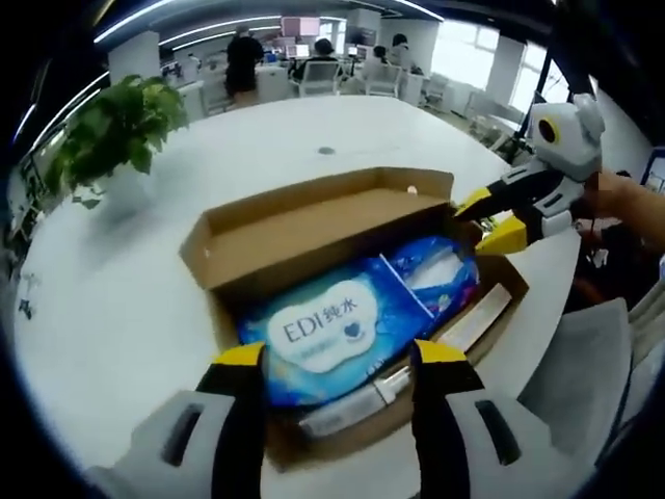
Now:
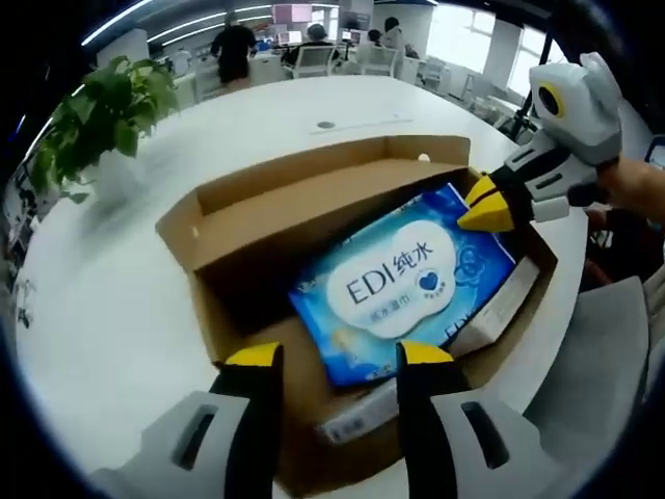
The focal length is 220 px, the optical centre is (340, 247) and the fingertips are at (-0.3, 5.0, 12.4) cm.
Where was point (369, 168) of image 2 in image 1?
[361, 200]
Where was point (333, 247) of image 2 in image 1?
[321, 277]
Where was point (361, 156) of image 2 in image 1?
[356, 186]
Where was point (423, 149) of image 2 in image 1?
[411, 181]
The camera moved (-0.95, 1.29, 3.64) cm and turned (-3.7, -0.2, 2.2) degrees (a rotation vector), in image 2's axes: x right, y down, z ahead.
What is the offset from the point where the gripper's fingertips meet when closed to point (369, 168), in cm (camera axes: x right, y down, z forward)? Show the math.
In image 1: (361, 200)
Lens distortion: too large to triangulate
Depth ~ 27.4 cm
Right of the camera ~ 3.7 cm
Down from the camera ~ -10.3 cm
Offset = (right, down, depth) - fingertips = (3.7, -10.3, 27.4) - (-0.3, 5.0, 12.4) = (4.0, -15.3, 15.0) cm
Between the fingers? no
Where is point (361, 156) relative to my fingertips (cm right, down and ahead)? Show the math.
In image 1: (356, 186)
Lens distortion: too large to triangulate
Depth ~ 31.3 cm
Right of the camera ~ 3.1 cm
Down from the camera ~ -13.8 cm
Offset = (right, down, depth) - fingertips = (3.1, -13.8, 31.3) - (-0.3, 5.0, 12.4) = (3.4, -18.8, 18.9) cm
Between the fingers? no
